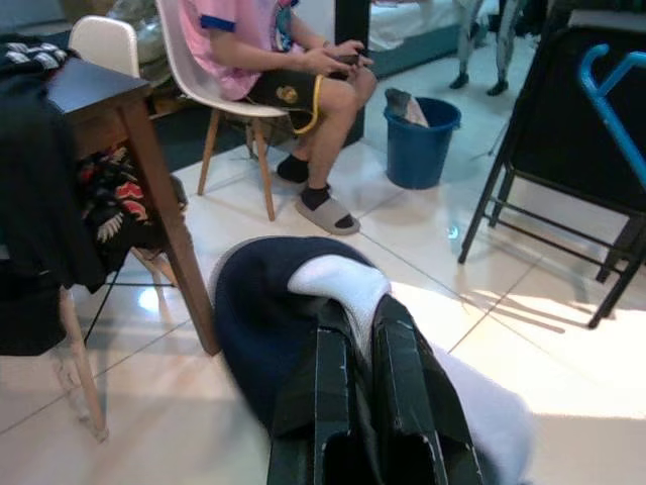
<question>What's nearer the camera in this picture, the spot at (x=125, y=134) or the spot at (x=368, y=367)?</question>
<answer>spot at (x=368, y=367)</answer>
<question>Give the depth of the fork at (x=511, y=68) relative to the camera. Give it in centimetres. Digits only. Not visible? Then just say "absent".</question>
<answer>absent</answer>
<question>Tell me the distance from the viewpoint to the seated person at (x=271, y=62). Give it in centimetres. Digits only. Not visible? Then just say "absent".</question>
<answer>111.1</answer>
<question>Depth reading at the spot at (x=211, y=71) in centimetres? Digits only.</question>
<answer>114.2</answer>
